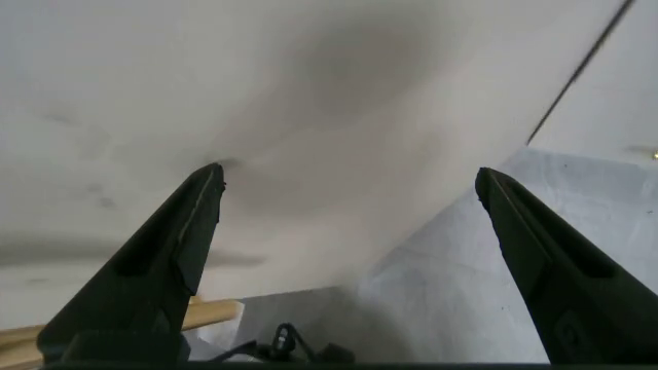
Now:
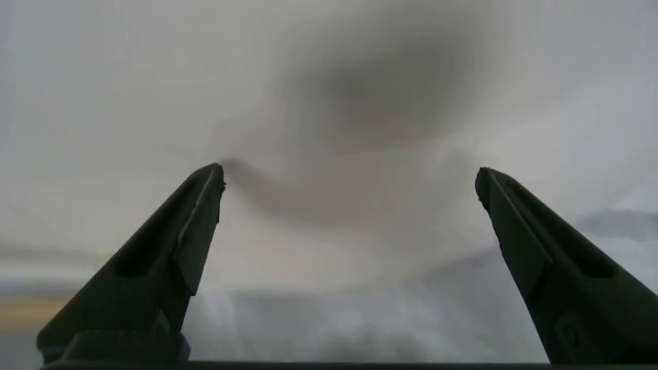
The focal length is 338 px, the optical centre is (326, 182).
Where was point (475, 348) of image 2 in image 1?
[403, 260]
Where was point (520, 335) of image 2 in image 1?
[441, 251]
